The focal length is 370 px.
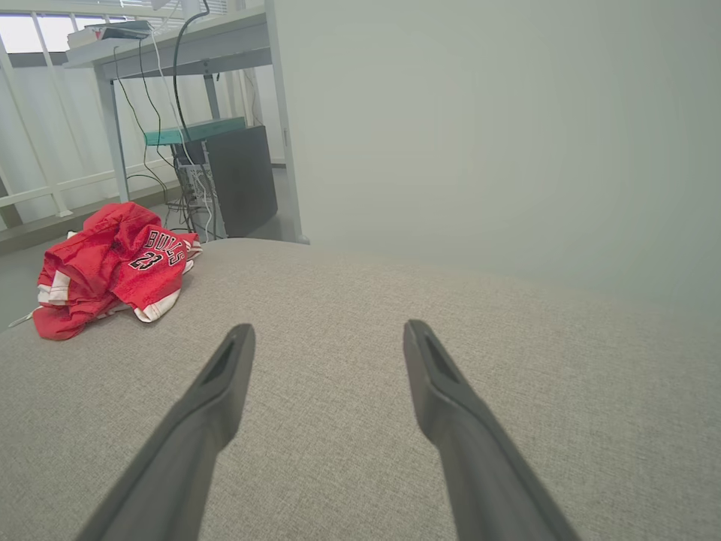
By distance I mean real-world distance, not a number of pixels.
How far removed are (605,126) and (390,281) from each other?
442 millimetres

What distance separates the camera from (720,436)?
0.234 m

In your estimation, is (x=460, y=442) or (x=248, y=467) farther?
(x=248, y=467)

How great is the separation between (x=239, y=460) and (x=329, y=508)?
70mm

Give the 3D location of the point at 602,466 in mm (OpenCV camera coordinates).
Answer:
(141, 115, 217)

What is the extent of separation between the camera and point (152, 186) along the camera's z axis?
275.9 cm

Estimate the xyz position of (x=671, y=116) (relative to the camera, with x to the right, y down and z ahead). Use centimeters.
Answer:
(44.0, -21.8, 57.1)

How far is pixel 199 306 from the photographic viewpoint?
41.3cm

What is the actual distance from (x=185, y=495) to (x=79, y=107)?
2993 millimetres

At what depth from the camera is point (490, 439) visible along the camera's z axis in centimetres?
7.0

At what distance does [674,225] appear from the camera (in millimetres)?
614

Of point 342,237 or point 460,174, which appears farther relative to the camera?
point 342,237

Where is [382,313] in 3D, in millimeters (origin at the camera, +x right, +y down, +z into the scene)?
(21, 44, 378)

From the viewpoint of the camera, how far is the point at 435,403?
81 mm

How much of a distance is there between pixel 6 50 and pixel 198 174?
1471mm

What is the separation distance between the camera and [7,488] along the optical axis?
0.762 feet

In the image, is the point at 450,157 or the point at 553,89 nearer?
the point at 553,89

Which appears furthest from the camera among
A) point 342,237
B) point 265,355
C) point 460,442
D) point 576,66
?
point 342,237

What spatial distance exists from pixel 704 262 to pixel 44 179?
2.914 metres

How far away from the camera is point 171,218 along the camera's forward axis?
2.257 metres

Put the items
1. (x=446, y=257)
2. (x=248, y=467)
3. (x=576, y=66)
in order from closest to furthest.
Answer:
(x=248, y=467) → (x=576, y=66) → (x=446, y=257)

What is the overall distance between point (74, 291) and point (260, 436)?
31.1cm

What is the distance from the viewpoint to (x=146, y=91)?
260.6 centimetres
